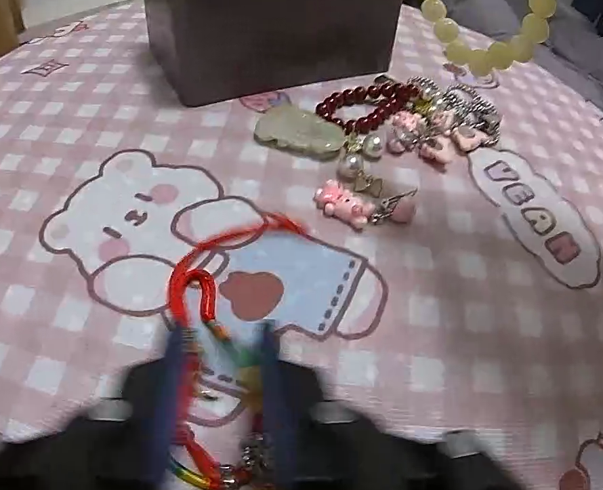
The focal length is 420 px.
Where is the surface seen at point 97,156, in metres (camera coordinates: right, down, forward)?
(-0.095, -0.042, 0.177)

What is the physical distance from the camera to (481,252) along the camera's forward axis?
0.17 metres

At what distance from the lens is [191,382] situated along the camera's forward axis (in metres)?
0.12

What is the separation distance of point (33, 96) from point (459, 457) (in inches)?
10.65

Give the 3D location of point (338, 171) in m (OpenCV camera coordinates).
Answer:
(0.017, -0.033, 0.189)

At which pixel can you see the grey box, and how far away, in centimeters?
(273, 28), 19.6 centimeters

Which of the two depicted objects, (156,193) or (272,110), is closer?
(156,193)

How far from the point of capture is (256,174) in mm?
180

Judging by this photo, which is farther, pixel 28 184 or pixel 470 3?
pixel 470 3

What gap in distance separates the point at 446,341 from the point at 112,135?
0.18 metres

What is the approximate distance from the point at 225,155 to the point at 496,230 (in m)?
0.13

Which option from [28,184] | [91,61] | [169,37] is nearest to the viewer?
[28,184]

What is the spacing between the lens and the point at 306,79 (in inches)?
9.14

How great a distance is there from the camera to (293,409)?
0.285ft

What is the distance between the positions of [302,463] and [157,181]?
0.447 feet

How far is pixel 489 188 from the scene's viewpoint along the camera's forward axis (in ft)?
0.64

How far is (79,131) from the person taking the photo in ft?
0.62

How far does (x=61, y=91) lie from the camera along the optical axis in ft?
0.69
